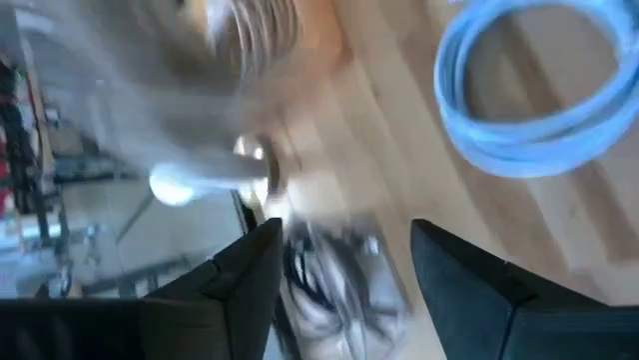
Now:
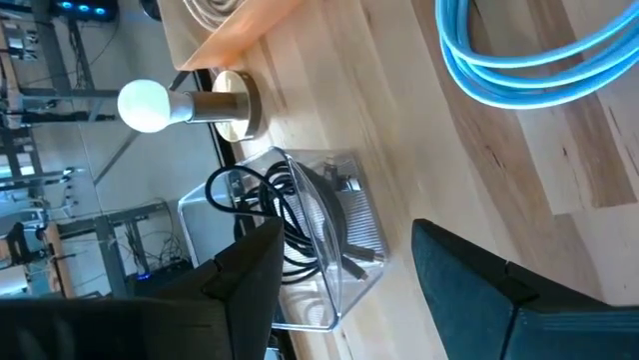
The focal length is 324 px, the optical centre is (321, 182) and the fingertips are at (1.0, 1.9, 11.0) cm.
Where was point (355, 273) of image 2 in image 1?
[379, 334]
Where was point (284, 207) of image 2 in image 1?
[305, 268]
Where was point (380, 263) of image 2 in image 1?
[404, 322]
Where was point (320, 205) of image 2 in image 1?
[340, 266]
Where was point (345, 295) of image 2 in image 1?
[370, 354]
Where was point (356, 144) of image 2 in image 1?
[372, 205]
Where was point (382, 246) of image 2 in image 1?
[404, 305]
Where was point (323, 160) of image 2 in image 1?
[341, 222]
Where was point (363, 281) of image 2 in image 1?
[388, 342]
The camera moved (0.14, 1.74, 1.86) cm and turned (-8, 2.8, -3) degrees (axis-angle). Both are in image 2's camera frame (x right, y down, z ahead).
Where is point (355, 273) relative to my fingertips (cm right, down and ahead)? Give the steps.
In image 1: (379, 334)
Lens distortion: small, but the point shifts too little to triangulate reliably
Depth by eye ≈ 28.3 cm
Right of the camera = (x - centre x) · depth / focal length = (355 - 321) · 28.3 / 324 = 3.0 cm
Down from the camera = (y - centre y) · depth / focal length = (273 - 182) · 28.3 / 324 = 7.9 cm
From the fingertips = (right, down, depth) - fingertips = (3.0, 7.9, 28.3) - (1.0, 1.9, 11.0) = (2.0, 6.0, 17.3) cm
Would closing now pinch that exact spot? no
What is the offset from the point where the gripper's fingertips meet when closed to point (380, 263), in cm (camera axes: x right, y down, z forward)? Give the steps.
In image 1: (404, 322)
Lens distortion: small, but the point shifts too little to triangulate reliably
Depth by eye ≈ 32.2 cm
Right of the camera = (x - centre x) · depth / focal length = (380 - 321) · 32.2 / 324 = 5.9 cm
Down from the camera = (y - centre y) · depth / focal length = (263 - 182) · 32.2 / 324 = 8.1 cm
From the fingertips = (right, down, depth) - fingertips = (5.9, 8.1, 32.2) - (1.0, 1.9, 11.0) = (4.9, 6.2, 21.2) cm
Would closing now pinch that exact spot? no
